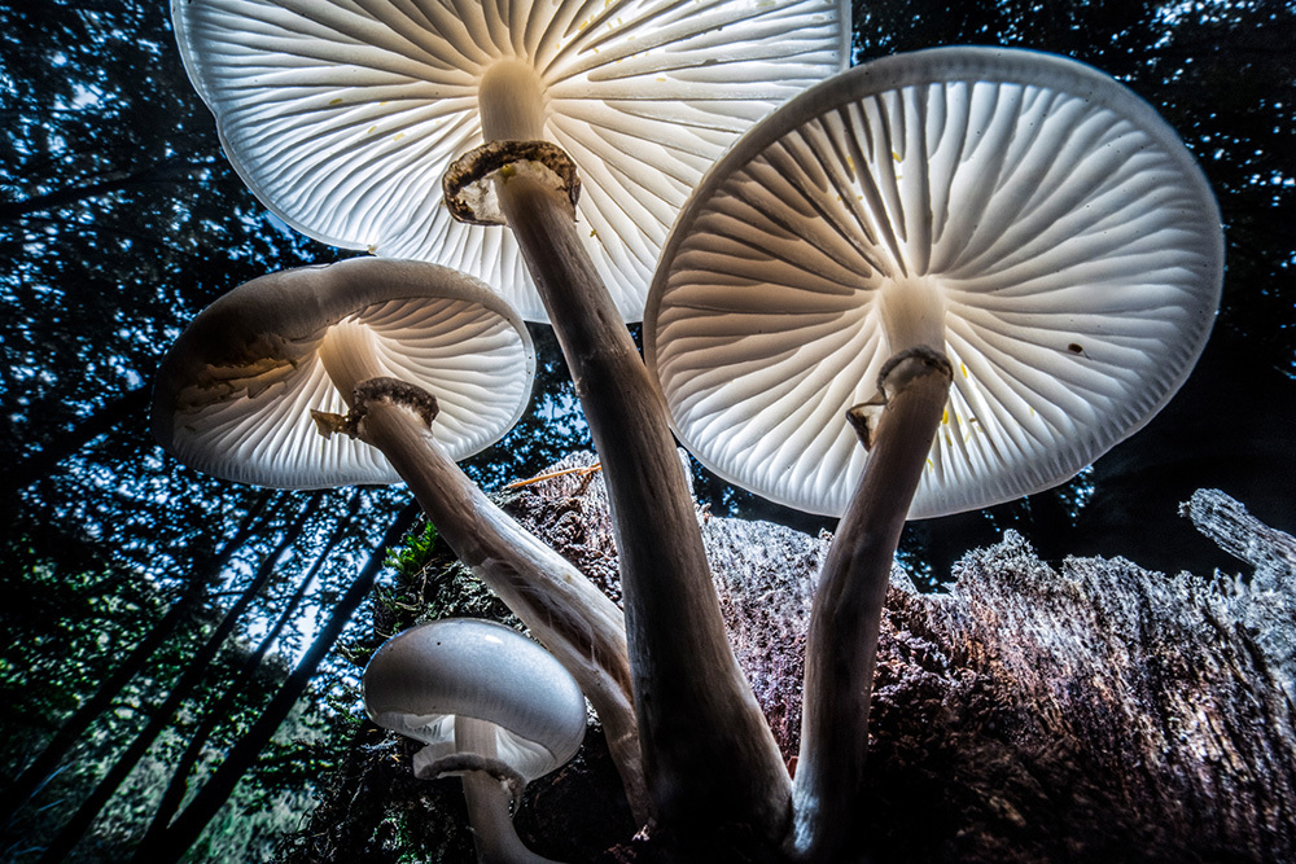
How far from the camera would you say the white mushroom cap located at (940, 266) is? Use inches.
Roughly 3.1 in from the viewpoint.

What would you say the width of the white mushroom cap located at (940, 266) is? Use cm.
roughly 6.3 cm

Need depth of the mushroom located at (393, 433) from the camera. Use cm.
Approximately 8.7 cm.

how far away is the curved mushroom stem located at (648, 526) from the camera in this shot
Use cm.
Its depth is about 7.0 cm.

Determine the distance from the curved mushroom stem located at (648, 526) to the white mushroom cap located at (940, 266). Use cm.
It's about 4.3 cm.

